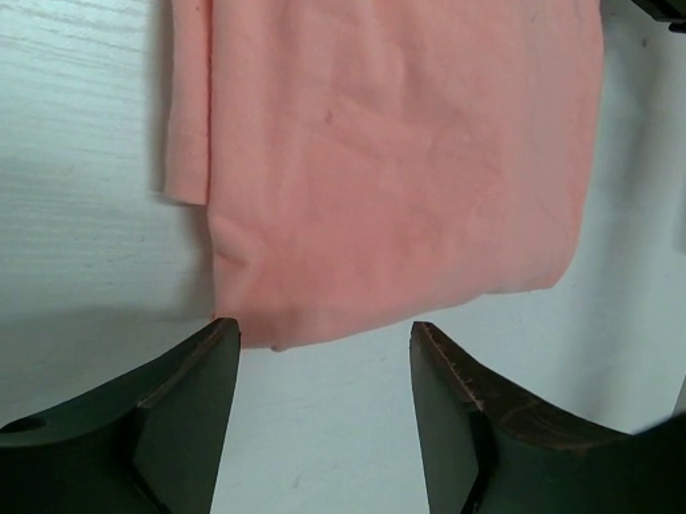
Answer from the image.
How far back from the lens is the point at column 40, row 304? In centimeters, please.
16.5 cm.
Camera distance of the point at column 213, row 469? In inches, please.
4.7 in.
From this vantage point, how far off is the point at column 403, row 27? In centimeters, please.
18.6 cm.
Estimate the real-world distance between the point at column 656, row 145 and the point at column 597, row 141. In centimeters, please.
10.2 cm.
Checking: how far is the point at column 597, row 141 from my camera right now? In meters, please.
0.364 m.
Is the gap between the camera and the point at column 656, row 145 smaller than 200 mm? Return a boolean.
False
